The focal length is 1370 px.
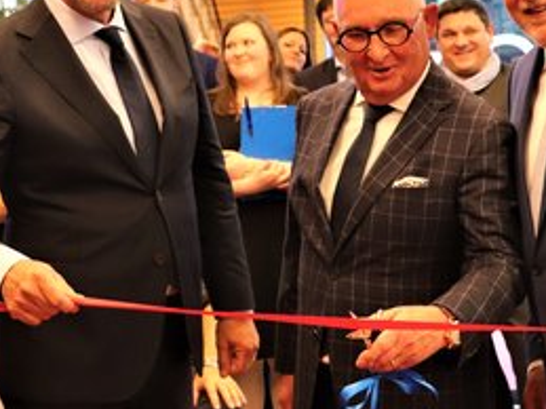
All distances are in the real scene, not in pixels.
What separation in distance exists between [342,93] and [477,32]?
101 inches

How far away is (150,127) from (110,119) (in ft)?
0.35

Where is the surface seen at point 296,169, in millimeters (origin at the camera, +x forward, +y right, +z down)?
(2878, 49, -73)

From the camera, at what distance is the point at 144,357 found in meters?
2.62

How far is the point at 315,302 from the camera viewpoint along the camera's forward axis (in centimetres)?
276

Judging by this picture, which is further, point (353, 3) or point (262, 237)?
point (262, 237)

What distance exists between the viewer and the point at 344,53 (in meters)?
2.74

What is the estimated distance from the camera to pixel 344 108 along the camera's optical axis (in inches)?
112

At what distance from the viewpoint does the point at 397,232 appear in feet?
8.62

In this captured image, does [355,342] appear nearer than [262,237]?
Yes

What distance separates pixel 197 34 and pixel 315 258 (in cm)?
555

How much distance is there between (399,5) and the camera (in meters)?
2.62

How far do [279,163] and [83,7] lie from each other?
2448mm

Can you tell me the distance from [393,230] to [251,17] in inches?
110

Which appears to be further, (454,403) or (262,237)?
(262,237)

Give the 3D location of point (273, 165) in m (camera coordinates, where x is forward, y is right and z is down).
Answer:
(5.01, 0.00, -0.14)

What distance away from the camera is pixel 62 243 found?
259 cm

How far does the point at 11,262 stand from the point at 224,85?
293 cm

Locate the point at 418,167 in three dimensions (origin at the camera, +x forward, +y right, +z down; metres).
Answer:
(2.62, 0.28, -0.07)

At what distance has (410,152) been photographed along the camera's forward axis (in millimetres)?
2641

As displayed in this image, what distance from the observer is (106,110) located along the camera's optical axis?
8.48 ft
